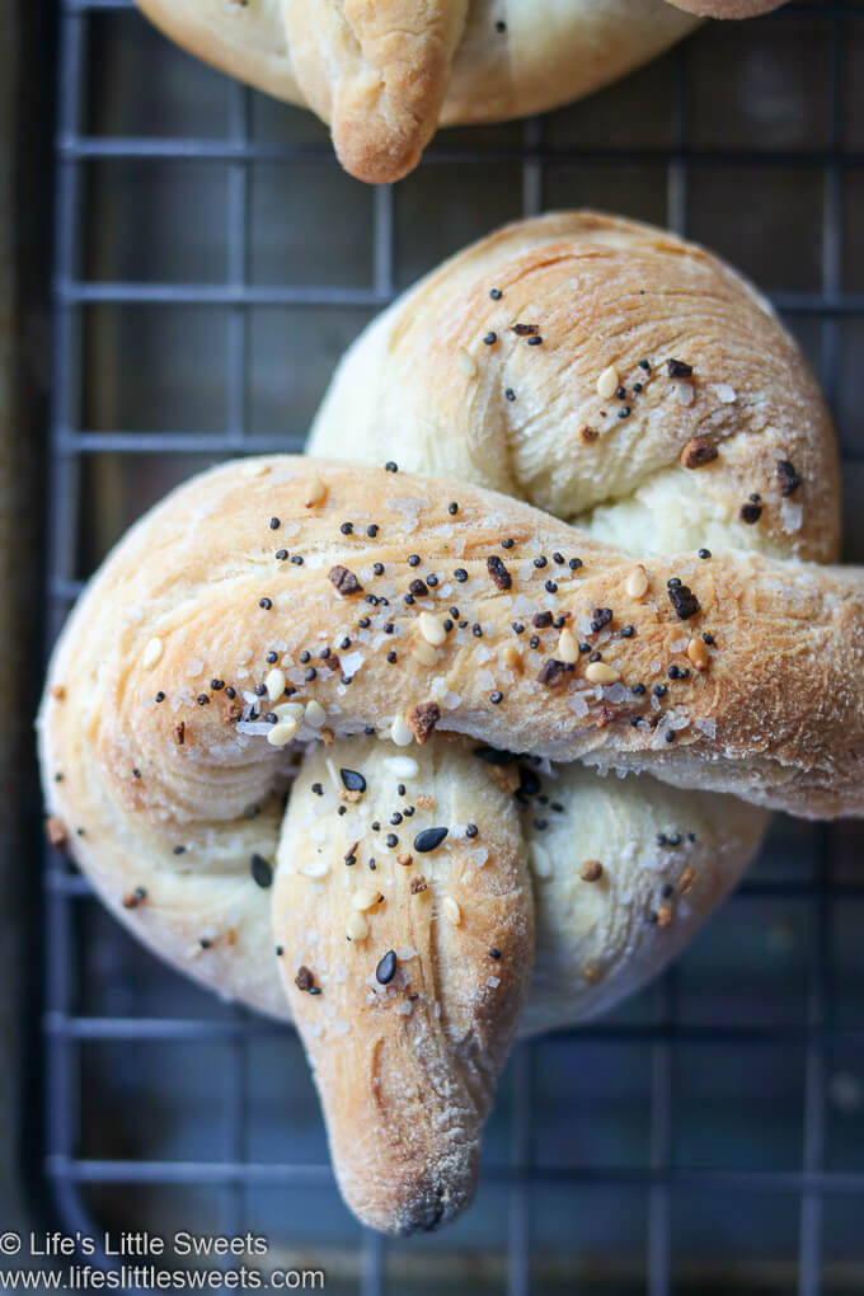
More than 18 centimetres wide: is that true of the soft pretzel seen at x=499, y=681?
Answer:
No
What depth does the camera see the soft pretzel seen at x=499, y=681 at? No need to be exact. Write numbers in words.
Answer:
Thirteen centimetres
